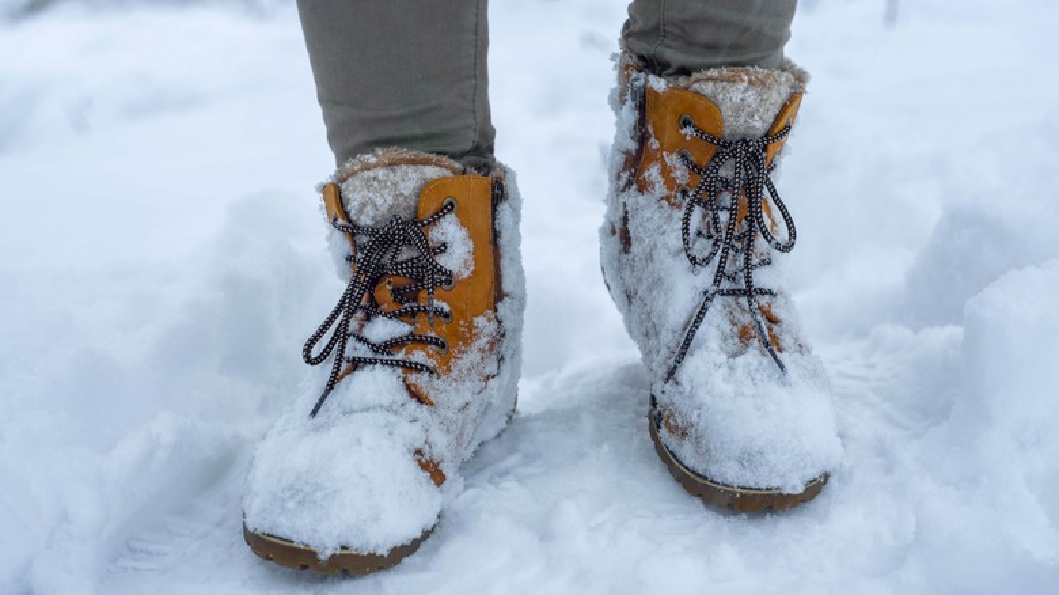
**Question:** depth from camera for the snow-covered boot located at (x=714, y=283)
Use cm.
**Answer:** 64 cm.

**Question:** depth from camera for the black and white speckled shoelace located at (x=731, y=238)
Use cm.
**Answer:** 64 cm.

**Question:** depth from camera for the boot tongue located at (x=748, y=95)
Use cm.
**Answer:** 62 cm.

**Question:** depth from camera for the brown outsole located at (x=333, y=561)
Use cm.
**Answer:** 56 cm.

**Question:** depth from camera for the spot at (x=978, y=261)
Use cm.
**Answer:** 80 cm.

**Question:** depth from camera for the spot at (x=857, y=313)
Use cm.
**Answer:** 88 cm.

